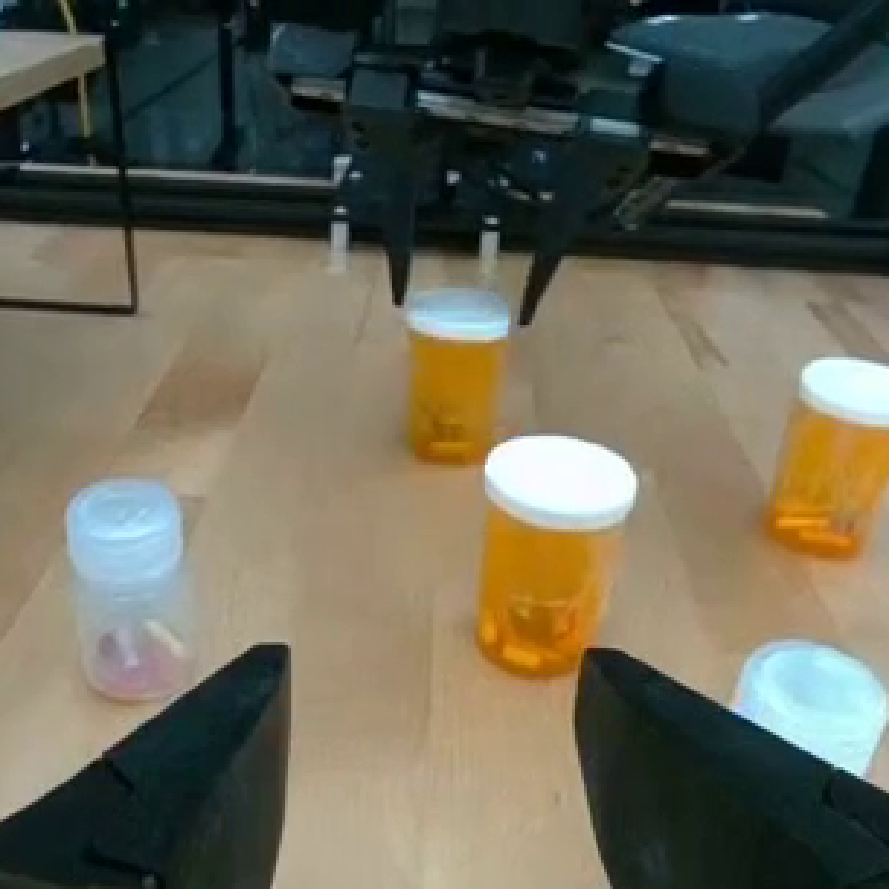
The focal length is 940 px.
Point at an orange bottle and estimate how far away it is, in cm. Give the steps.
Pixel: (864, 405)
Endpoints: (822, 556), (874, 363)
Apparent size = sqrt((874 - 822)^2 + (556 - 363)^2) = 200 px
True size ≈ 7.6 cm
Distance from the camera = focal length * true size / apparent size = 940 * 7.6 / 200 = 35.7 cm
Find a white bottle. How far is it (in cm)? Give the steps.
Pixel: (123, 512)
Endpoints: (119, 480), (143, 699)
Apparent size = sqrt((143 - 119)^2 + (699 - 480)^2) = 220 px
True size ≈ 6.8 cm
Distance from the camera = focal length * true size / apparent size = 940 * 6.8 / 220 = 29.1 cm
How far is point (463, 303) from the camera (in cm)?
40.4
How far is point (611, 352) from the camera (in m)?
0.540
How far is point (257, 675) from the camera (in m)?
0.095
